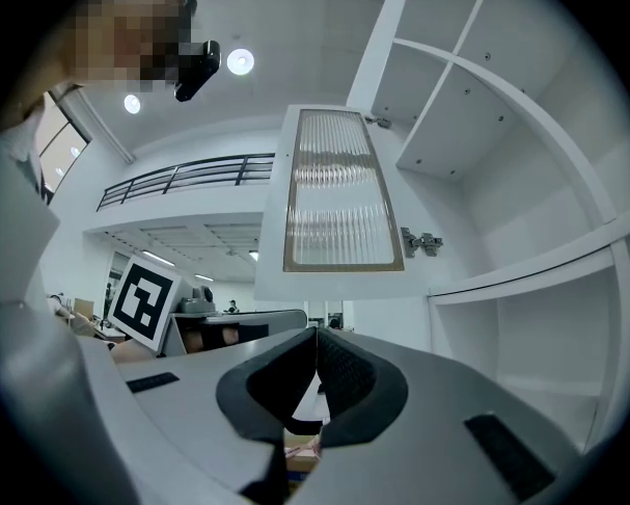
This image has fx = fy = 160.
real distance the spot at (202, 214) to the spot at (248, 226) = 0.79 m
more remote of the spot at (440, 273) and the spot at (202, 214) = The spot at (202, 214)
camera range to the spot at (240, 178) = 2.17 m
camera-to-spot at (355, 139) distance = 0.37 m
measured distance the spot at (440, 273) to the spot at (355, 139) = 0.40 m
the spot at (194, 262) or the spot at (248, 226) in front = The spot at (248, 226)
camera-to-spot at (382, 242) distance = 0.27 m
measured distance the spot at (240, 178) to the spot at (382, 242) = 2.56 m
